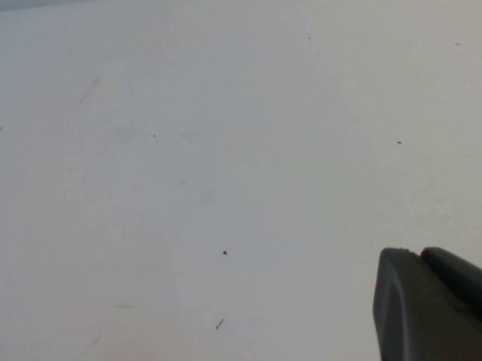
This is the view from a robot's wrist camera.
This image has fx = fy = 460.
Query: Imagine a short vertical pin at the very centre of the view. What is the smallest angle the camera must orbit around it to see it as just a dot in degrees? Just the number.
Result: 50
